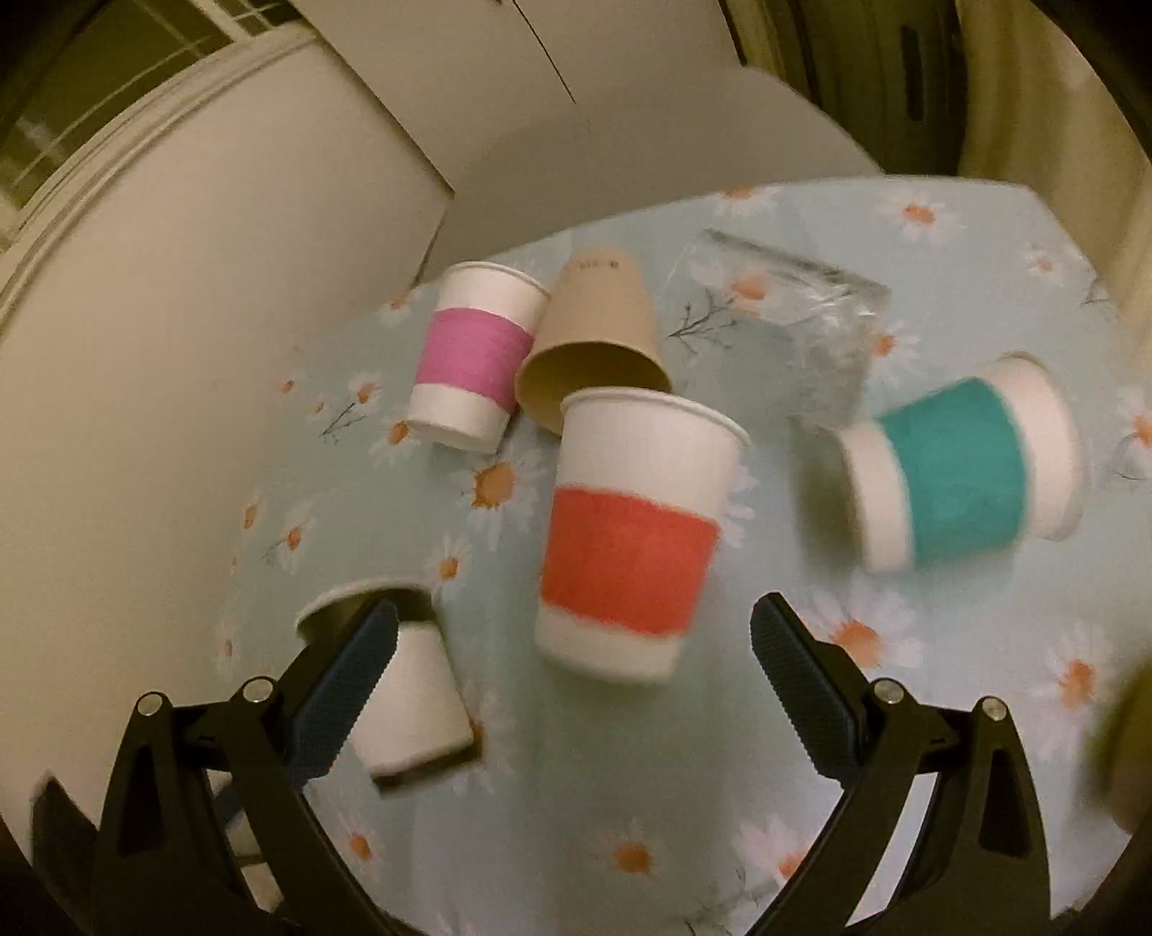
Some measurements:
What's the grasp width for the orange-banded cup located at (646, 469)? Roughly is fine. 0.06 metres
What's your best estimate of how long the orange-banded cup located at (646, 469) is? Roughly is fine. 0.09 metres
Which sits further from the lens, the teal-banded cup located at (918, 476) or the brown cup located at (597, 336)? The brown cup
